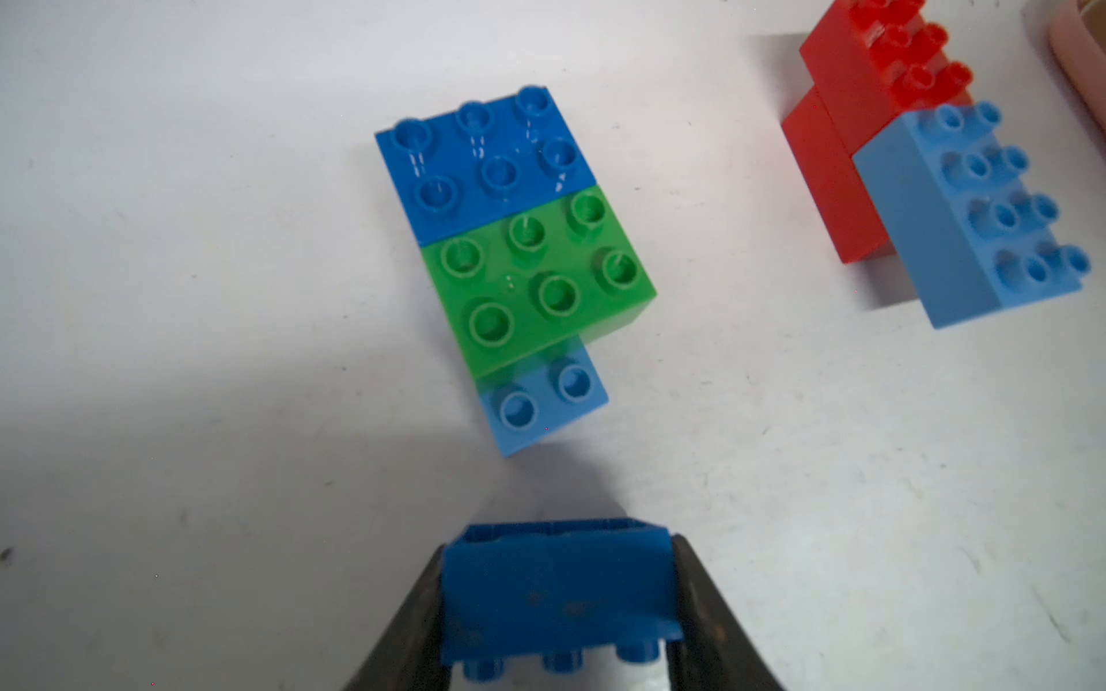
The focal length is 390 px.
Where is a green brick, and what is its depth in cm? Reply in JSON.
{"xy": [539, 279], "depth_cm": 8.9}
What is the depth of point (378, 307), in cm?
12.0
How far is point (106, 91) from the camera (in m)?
0.13
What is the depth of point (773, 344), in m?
0.14
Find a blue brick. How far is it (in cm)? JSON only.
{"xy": [485, 162], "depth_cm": 9.2}
